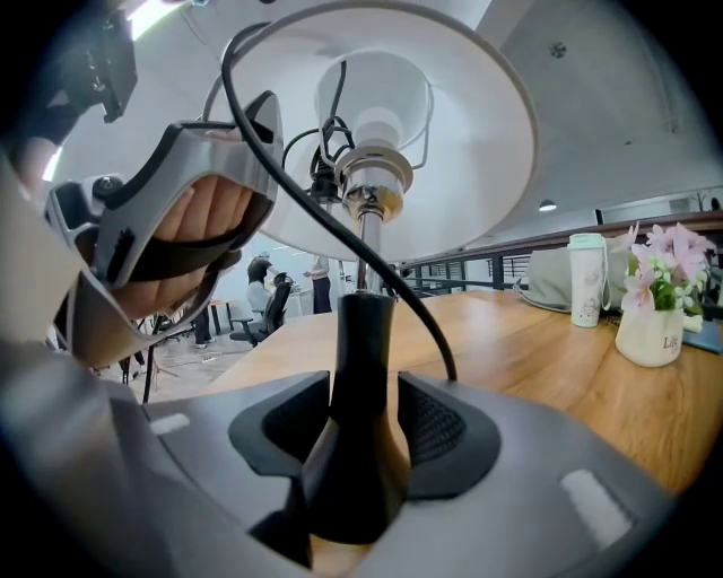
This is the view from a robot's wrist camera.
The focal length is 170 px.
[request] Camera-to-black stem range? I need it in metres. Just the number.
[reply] 0.093
